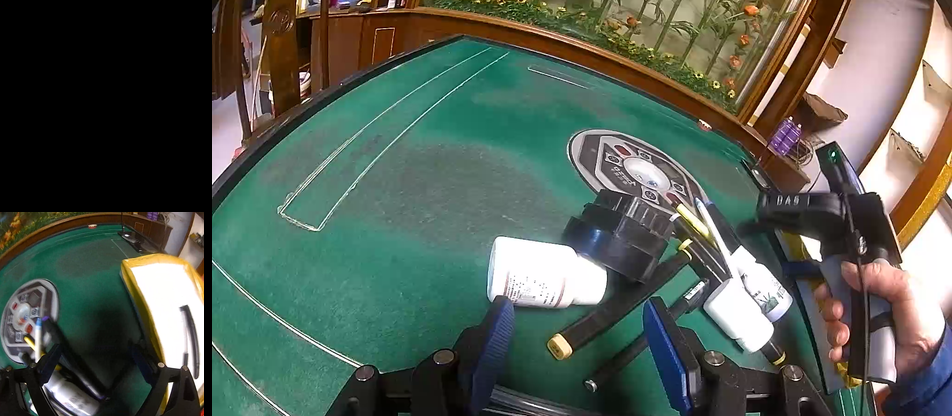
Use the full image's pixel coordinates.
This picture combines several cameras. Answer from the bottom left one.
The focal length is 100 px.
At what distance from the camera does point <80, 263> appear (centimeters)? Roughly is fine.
19 cm
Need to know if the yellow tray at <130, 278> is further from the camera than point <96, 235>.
no
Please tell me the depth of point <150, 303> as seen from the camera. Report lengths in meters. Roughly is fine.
0.14 m
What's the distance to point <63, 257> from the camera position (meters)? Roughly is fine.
0.21 m
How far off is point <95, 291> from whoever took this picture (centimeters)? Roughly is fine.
16 cm
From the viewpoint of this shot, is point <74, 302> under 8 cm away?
no
